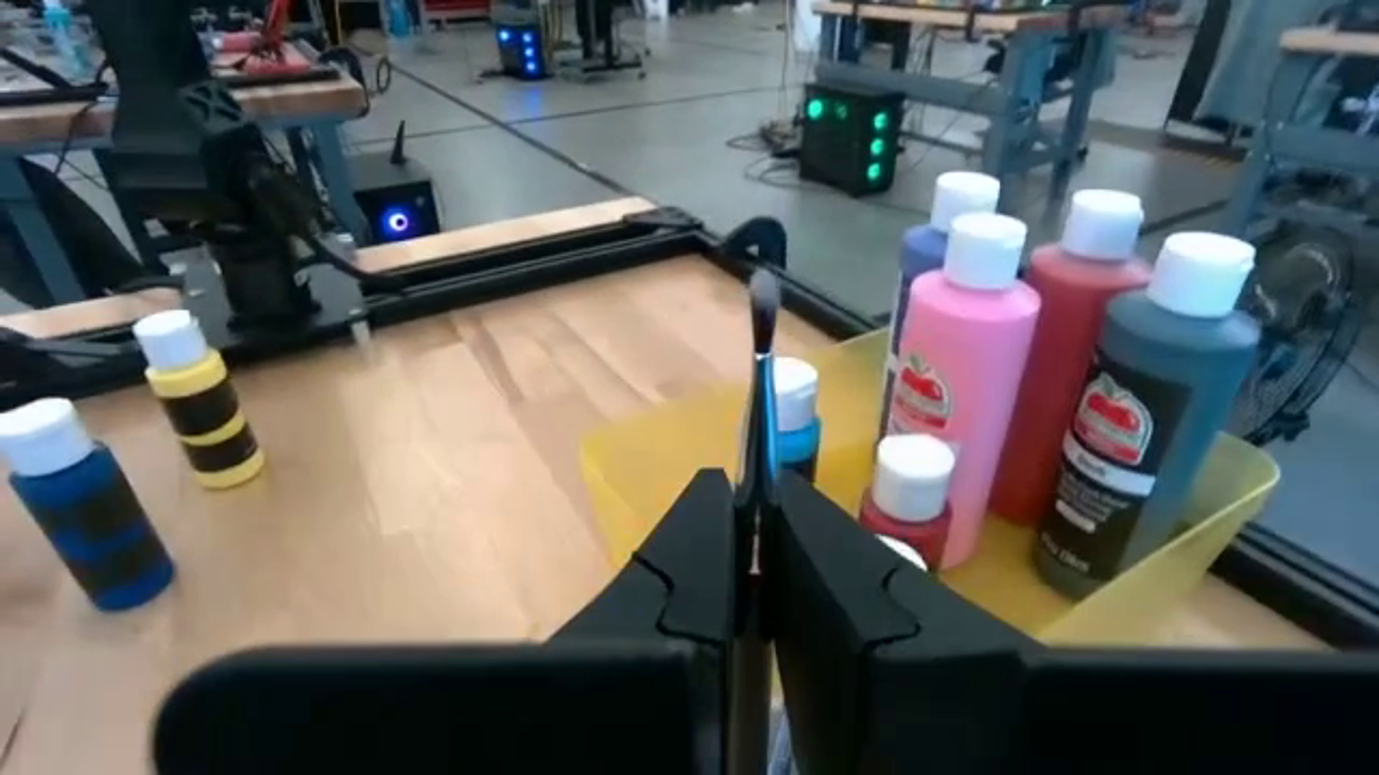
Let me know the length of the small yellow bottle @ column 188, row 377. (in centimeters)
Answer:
10.2 centimeters
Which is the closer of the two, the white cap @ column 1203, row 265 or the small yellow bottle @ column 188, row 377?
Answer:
The white cap
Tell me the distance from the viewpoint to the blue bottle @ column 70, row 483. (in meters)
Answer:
0.289 meters
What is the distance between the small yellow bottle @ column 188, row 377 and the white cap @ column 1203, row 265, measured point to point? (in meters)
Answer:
0.454 meters
